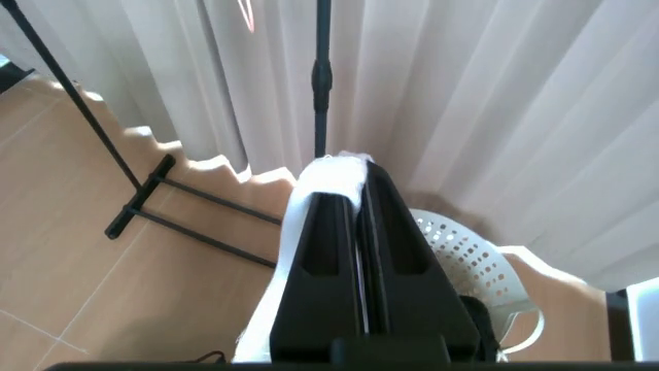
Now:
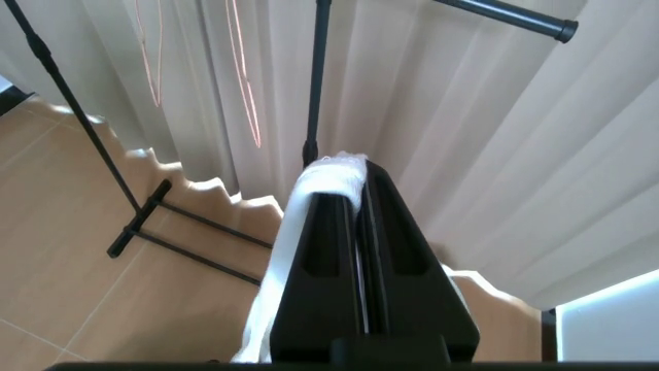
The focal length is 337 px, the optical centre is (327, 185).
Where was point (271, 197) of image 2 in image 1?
[284, 169]
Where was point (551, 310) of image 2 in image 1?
[619, 292]
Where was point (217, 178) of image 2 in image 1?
[222, 156]
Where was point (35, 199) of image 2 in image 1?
[31, 179]
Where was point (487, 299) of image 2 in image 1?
[539, 278]
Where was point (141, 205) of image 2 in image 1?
[142, 182]
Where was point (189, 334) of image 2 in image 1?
[194, 321]
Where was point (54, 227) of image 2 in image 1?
[50, 208]
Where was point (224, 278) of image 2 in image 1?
[233, 259]
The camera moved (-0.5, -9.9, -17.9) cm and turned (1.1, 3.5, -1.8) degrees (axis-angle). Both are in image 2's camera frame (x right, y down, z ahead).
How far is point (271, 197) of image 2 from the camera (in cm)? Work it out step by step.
Same point in image 1: (284, 169)
Lens distortion: small
Corrected for the turn = (284, 169) rotated by (-1.1, -3.5, 1.8) degrees = (263, 174)
Parallax in y = 174 - 197 = -23 px
Pixels from centre = 174 - 185 = -11 px
Depth = (focal length × move down - pixels from centre × move ahead) / parallax = (337 × (-9.9) - (-11) × (-17.9)) / (-23) = (-3336.3 - 196.9) / (-23) = -3533.2 / (-23) = 153.6 cm
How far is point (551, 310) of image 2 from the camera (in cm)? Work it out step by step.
Same point in image 1: (619, 292)
Lens distortion: small
Corrected for the turn = (619, 292) rotated by (-1.1, -3.5, 1.8) degrees = (583, 302)
Parallax in x = 583 - 551 = 32 px
Pixels from centre = 583 - 327 = 256 px
Depth = (focal length × move right - pixels from centre × move ahead) / parallax = (337 × (-0.5) - 256 × (-17.9)) / 32 = (-168.5 - (-4582.4)) / 32 = 4413.9 / 32 = 137.9 cm
